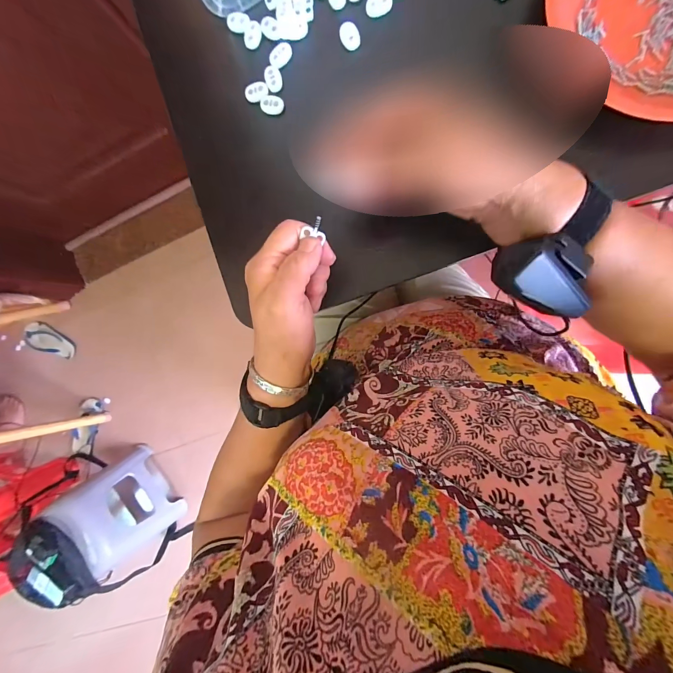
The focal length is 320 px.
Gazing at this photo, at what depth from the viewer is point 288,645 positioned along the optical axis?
15.0cm

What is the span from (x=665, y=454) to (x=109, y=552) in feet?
4.363

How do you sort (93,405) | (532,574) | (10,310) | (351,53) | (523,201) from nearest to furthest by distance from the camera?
(532,574)
(523,201)
(351,53)
(10,310)
(93,405)

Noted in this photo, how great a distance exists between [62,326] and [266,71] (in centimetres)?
141.8

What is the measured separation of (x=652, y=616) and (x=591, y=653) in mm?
26

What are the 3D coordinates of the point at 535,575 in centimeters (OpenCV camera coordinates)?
(8.5, 10.2, 13.7)

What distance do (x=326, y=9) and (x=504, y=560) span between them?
1.425ft

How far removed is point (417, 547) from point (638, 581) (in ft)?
0.285

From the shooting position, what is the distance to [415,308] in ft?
1.276

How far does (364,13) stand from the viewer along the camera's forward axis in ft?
0.944

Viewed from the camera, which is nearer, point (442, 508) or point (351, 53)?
point (442, 508)

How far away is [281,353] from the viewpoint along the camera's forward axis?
0.232 m

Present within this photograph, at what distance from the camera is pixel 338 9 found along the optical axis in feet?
0.955

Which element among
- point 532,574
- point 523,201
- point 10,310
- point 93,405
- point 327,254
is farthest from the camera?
point 93,405

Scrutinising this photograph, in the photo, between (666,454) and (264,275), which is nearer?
(666,454)

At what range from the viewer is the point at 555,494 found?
15.6 centimetres

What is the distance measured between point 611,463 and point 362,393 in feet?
0.536

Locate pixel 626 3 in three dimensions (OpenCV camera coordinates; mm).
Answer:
(228, -261, 251)

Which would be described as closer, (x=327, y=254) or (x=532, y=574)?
(x=532, y=574)

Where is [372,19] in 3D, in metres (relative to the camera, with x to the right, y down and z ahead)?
(0.032, -0.284, 0.287)

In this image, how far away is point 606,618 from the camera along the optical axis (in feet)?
0.408

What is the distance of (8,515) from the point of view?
3.566 feet

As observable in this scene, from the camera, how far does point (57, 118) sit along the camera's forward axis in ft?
3.209
